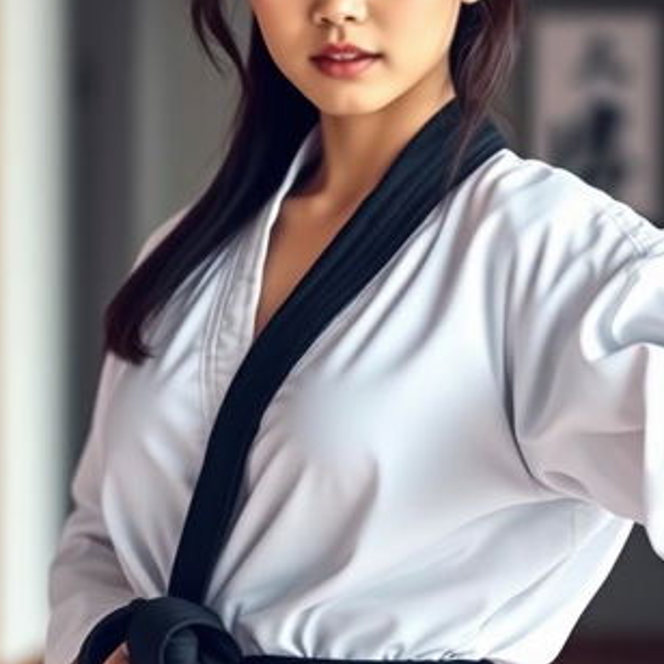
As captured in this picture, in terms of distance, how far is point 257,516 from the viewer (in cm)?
154

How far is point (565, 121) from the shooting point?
7724mm

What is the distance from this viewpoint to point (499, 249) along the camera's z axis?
1.50 m

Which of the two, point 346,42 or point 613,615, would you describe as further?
point 613,615

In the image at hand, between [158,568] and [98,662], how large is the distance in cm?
8

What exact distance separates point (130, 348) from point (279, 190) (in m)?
0.15

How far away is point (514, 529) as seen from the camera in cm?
154

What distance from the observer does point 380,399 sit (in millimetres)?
1491

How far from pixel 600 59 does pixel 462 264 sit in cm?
633

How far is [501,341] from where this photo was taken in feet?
4.90

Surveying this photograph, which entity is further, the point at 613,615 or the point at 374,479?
the point at 613,615

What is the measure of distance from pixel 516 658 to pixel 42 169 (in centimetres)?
558

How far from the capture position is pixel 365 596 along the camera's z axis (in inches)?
60.1

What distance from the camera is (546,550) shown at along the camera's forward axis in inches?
60.9

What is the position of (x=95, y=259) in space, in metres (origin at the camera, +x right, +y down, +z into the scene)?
(-0.77, -0.23, 8.19)

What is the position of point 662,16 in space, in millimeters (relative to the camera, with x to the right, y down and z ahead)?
(1015, -968, 7726)

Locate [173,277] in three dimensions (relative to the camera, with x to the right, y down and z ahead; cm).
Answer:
(-11, -4, 169)

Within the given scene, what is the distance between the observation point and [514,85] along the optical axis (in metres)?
7.82

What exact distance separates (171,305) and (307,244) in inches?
4.1

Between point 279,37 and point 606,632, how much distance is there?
253 inches

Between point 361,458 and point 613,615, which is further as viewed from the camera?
point 613,615
